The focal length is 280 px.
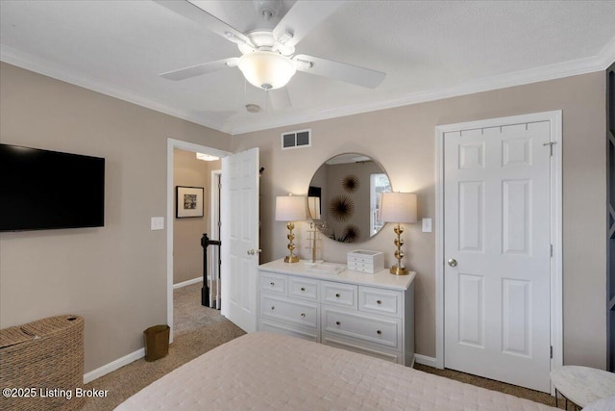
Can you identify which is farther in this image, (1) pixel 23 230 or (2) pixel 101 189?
(2) pixel 101 189

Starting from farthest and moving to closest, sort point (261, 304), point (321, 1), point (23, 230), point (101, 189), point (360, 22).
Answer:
1. point (261, 304)
2. point (101, 189)
3. point (23, 230)
4. point (360, 22)
5. point (321, 1)

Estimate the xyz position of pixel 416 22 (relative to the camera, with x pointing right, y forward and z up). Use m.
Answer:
(0.62, 1.63, 1.05)

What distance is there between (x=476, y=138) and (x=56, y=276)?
11.6 ft

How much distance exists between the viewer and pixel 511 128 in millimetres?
2285

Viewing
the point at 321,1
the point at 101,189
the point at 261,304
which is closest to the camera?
the point at 321,1

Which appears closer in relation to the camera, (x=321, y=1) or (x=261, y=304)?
(x=321, y=1)

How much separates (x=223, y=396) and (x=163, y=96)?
263cm

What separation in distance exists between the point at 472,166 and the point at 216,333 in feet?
10.3

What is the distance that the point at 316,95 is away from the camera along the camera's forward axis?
2701mm

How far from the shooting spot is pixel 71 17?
63.0 inches

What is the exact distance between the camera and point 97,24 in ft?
5.43

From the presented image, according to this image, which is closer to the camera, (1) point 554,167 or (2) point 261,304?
(1) point 554,167

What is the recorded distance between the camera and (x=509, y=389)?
2227mm

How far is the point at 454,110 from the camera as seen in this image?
2498mm

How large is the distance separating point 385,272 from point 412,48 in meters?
1.81

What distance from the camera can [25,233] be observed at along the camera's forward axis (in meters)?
2.03

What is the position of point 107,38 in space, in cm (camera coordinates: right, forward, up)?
(-126, 179, 105)

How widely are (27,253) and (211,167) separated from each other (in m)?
3.54

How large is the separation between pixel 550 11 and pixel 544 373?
2470 millimetres

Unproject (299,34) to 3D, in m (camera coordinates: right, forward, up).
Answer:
(-0.04, 1.27, 0.77)

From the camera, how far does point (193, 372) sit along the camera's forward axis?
52.7 inches

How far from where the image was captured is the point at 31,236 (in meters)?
2.05
